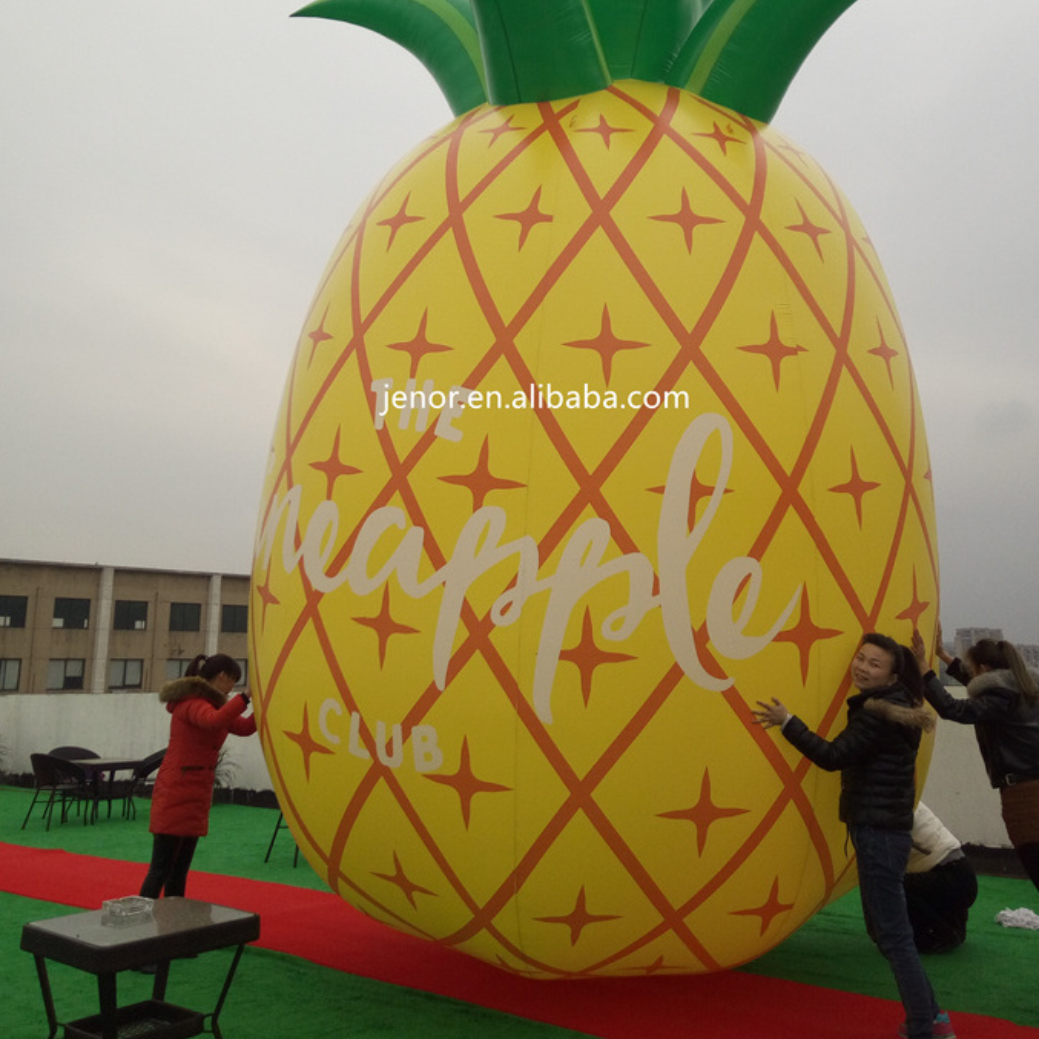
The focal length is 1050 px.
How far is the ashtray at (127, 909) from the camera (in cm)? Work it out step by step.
Edge pixels: (99, 912), (153, 909)
Physical size ~ 21.6 cm
Size in the image = sqrt((153 - 99)**2 + (912 - 909)**2) = 54 px
Depth = focal length * physical size / size in the image = 1050 * 21.6 / 54 = 420.0 cm
